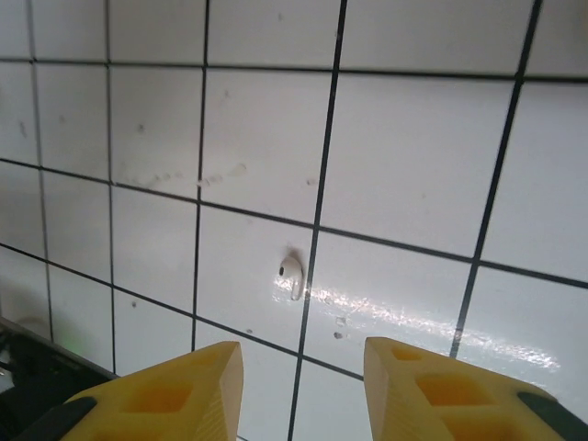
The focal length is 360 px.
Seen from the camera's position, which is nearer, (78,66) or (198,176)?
(198,176)

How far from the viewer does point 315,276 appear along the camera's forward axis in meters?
0.254

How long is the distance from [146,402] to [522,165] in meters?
0.203

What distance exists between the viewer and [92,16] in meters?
0.297

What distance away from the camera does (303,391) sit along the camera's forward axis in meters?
0.276

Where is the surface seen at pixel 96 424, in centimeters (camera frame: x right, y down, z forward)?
(-3.1, 3.1, 5.6)

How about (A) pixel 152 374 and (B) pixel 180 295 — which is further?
(B) pixel 180 295

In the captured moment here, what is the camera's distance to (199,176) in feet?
0.920

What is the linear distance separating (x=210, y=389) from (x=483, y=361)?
0.206 metres

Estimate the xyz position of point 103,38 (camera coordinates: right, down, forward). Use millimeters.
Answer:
(-157, -154, 296)

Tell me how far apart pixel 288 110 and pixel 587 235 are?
0.599 feet

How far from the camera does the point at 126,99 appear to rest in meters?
0.298

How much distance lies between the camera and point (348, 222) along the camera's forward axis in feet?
0.777

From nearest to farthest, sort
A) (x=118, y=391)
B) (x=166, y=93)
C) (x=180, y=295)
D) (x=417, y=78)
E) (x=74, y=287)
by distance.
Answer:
(x=118, y=391), (x=417, y=78), (x=166, y=93), (x=180, y=295), (x=74, y=287)

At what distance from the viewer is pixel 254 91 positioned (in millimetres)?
248

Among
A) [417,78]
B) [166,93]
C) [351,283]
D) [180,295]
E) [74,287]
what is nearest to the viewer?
[417,78]

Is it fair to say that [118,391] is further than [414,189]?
No

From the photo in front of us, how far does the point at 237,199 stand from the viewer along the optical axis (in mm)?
269

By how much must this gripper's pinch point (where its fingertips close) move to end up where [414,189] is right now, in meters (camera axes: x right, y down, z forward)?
(0.070, -0.055, 0.123)

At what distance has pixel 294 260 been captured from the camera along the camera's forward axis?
0.837ft

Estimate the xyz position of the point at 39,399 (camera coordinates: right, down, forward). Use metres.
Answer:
(-0.249, 0.172, 0.353)

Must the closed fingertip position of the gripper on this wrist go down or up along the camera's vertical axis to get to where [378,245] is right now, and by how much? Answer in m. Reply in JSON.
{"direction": "up", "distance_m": 0.021}

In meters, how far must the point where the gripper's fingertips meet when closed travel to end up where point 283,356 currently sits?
0.197

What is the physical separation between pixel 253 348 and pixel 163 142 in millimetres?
180

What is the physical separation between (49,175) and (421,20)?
1.175ft

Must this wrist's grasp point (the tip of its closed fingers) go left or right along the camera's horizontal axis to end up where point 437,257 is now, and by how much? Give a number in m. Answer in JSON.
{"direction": "right", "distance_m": 0.084}

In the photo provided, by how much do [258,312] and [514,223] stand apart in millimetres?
183
